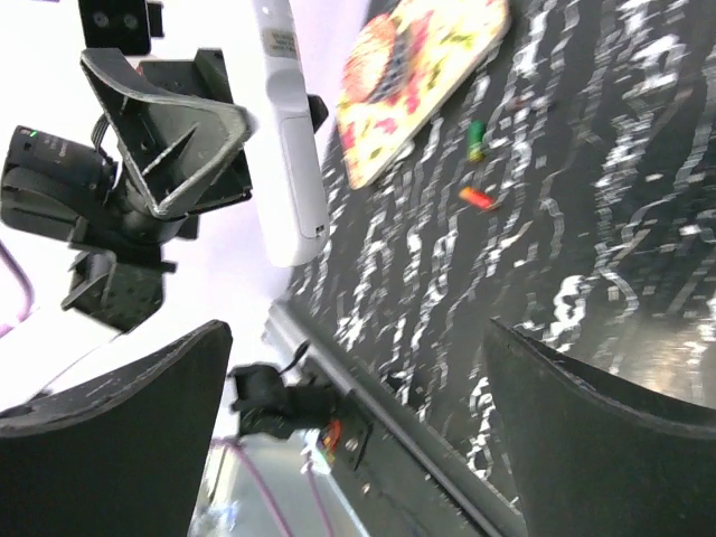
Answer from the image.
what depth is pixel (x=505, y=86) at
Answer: It's roughly 45.4 cm from the lens.
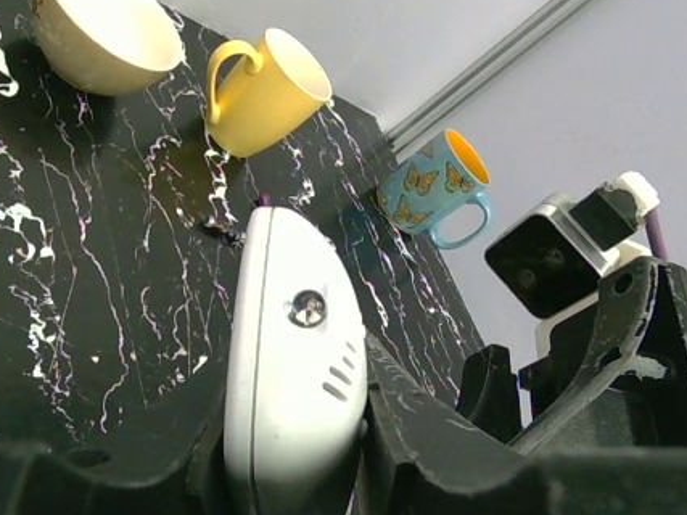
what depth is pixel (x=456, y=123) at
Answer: It's roughly 94.6 cm from the lens.
